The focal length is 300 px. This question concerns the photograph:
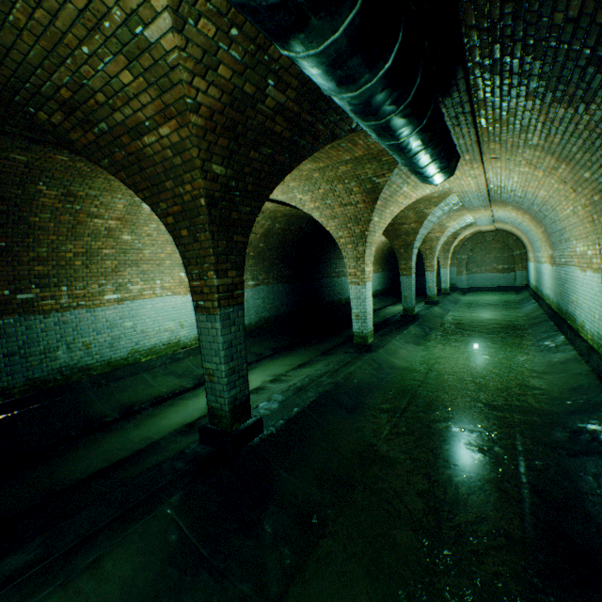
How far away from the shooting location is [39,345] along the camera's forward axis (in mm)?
6254

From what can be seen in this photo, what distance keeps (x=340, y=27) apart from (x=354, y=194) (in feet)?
18.4

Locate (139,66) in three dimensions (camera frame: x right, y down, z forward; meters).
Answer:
(-1.32, -1.92, 2.47)

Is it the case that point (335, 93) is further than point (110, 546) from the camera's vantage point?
No

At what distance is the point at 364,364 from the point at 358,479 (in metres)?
3.56

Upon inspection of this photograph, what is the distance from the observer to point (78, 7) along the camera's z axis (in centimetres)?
214

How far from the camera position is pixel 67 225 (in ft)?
20.4

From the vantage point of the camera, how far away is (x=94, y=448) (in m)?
5.20

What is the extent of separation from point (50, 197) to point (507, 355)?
1118cm

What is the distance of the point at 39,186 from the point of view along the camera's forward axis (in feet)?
17.5

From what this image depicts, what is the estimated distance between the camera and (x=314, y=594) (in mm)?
2564

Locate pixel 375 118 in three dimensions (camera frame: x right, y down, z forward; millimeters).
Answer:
(580, -1420, 2336)

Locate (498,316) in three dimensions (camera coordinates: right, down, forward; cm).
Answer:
(931, 73, 1422)

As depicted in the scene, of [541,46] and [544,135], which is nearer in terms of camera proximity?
[541,46]

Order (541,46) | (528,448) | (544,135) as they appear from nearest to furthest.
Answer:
(541,46) → (528,448) → (544,135)

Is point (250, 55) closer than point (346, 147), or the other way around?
point (250, 55)

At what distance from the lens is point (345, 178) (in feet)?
21.3

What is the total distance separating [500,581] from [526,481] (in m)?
1.35

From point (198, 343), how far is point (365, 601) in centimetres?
807

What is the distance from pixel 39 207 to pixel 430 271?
15985 mm

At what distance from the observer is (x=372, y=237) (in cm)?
787

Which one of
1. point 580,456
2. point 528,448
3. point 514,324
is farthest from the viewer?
point 514,324

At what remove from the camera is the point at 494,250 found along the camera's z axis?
75.9 feet
